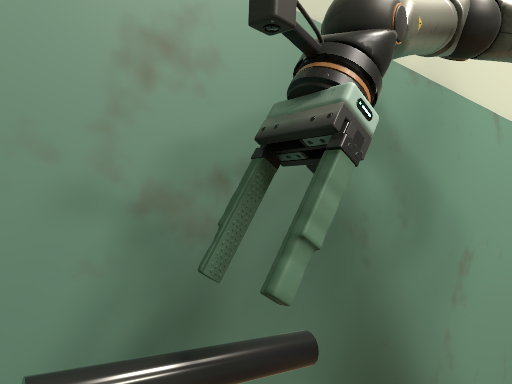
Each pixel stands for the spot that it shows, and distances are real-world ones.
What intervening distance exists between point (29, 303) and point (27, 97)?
7.38 inches

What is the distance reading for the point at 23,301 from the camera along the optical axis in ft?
1.101

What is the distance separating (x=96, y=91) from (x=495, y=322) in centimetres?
103.7

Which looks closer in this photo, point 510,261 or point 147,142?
point 147,142

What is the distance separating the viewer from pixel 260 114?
49.4cm

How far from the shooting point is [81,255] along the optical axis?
0.364 m

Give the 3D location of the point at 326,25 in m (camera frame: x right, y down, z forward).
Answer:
(0.059, -0.138, 0.308)

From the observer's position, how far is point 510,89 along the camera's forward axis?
99.4 centimetres

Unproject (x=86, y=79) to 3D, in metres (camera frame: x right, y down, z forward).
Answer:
(-0.167, -0.111, 0.367)

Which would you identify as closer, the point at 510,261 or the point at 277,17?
the point at 277,17

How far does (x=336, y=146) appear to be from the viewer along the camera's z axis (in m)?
0.230

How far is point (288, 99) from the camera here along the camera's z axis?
29.0 centimetres

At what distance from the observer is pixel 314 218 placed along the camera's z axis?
215 mm

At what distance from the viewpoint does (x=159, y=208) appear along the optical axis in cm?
41.1

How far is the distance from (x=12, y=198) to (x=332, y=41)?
0.303 m

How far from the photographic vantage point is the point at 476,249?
2.849ft

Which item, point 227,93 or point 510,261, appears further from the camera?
point 510,261

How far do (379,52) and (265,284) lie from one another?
0.192 metres

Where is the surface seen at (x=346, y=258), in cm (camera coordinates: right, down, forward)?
(14.5, 10.7, 59.7)

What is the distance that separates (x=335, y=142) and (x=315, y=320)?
39.5 cm

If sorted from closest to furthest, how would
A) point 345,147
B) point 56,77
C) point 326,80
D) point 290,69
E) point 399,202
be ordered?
point 345,147 < point 326,80 < point 56,77 < point 290,69 < point 399,202

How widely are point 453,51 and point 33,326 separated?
0.585 m

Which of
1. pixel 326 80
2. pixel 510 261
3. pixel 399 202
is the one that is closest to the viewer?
pixel 326 80
